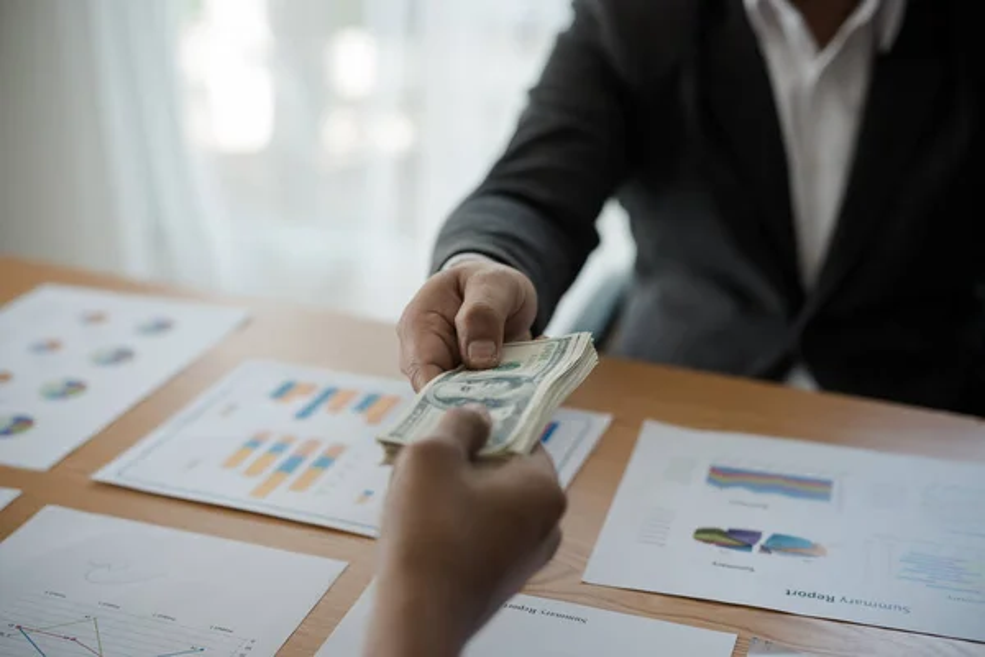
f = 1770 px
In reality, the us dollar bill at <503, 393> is 6.0 cm wide.
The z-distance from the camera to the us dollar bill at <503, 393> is 100.5 cm.
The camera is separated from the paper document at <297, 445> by 116.9 cm.
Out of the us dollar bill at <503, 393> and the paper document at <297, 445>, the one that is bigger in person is the paper document.
